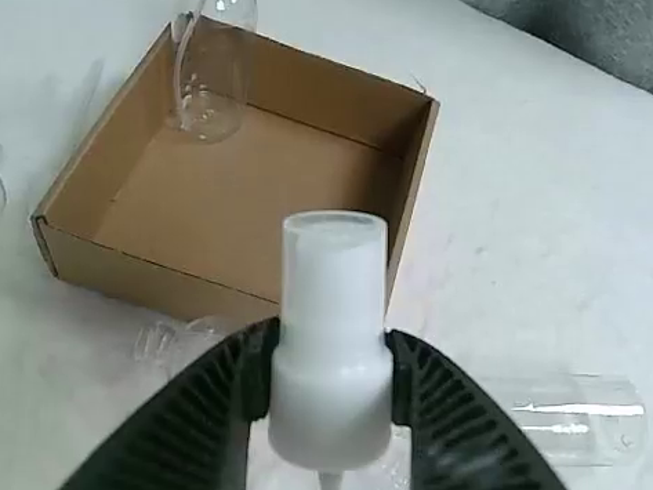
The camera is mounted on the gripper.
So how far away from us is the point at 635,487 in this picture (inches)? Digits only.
11.7
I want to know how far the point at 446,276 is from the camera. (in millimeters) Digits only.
345
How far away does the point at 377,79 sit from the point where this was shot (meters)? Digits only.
0.341
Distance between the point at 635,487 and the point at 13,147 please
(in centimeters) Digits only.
36.0
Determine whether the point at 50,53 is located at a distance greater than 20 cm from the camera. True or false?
true
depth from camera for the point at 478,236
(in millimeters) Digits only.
364
